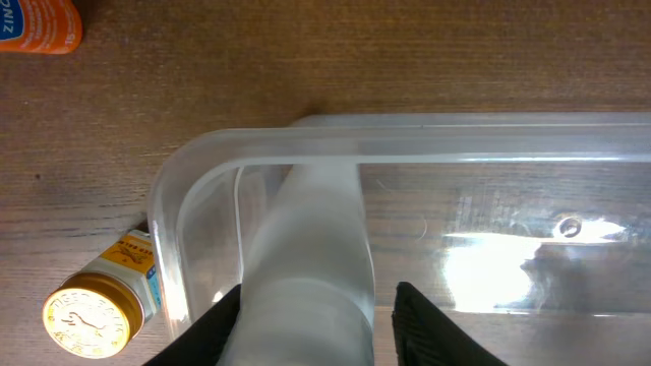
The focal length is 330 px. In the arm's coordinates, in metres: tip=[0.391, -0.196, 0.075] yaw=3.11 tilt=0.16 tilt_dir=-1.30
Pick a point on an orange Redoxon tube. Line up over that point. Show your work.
Orange Redoxon tube: at (39, 21)
Spot straight below the gripper: (332, 201)
Error right in the image ≈ -0.117 m
Error up in the image ≈ 0.081 m
Image right, in the arm's axes = (cos(yaw), sin(yaw)) = (cos(3.11), sin(3.11)) = (-1.000, 0.032)
Image up, in the arm's axes = (-sin(yaw), cos(yaw)) = (-0.032, -1.000)
Move = error right * image right + error up * image up = -0.117 * (-1.000, 0.032) + 0.081 * (-0.032, -1.000) = (0.114, -0.085) m
Goal = tip + move = (0.391, -0.196) + (0.114, -0.085) = (0.505, -0.281) m
Length of the move = sqrt(0.114^2 + (-0.085)^2) = 0.142 m
Lined up already (within 0.02 m)? 0.142 >= 0.02, so no
